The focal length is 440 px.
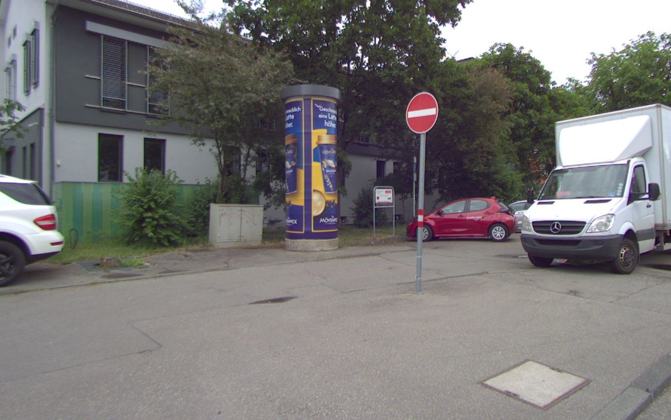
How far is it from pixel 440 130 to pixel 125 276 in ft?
43.9

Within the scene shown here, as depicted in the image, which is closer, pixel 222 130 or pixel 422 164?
pixel 222 130

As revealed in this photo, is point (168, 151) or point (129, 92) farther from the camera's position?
point (168, 151)

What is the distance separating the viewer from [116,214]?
39.5 feet

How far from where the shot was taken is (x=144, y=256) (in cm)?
1078

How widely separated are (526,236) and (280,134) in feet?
25.8

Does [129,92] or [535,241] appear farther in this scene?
[129,92]

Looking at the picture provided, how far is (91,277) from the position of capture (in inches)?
328

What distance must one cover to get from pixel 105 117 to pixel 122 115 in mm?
568

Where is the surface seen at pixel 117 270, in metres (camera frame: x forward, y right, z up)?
(8.97, -4.28, -1.13)

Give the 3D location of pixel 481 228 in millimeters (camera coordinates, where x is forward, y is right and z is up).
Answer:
(14681, 4929, -607)

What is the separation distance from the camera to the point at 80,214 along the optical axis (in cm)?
1268

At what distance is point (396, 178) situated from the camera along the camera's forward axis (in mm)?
21866

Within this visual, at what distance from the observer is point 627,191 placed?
27.3ft

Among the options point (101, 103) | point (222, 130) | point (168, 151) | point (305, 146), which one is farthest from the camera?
point (168, 151)

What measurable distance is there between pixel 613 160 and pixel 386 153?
13.1m

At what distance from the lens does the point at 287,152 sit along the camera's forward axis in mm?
11689

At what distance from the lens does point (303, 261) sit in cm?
1011

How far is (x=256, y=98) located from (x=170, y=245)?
4.55 meters

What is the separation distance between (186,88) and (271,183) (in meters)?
8.75

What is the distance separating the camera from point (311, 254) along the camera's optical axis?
420 inches

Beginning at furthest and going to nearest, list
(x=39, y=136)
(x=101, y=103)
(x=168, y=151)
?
(x=168, y=151) → (x=101, y=103) → (x=39, y=136)

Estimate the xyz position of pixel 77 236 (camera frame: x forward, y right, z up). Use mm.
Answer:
(11206, -6336, -617)
